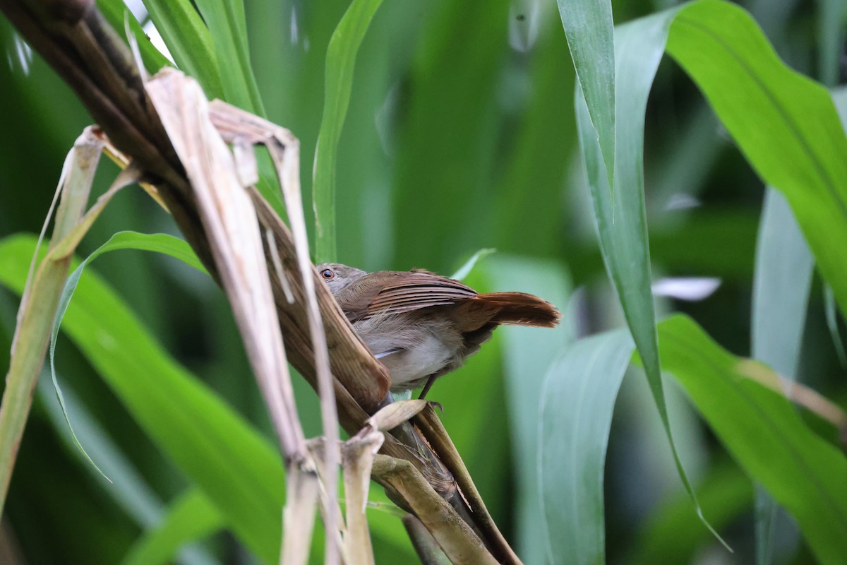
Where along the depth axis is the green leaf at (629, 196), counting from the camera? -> approximately 612 mm
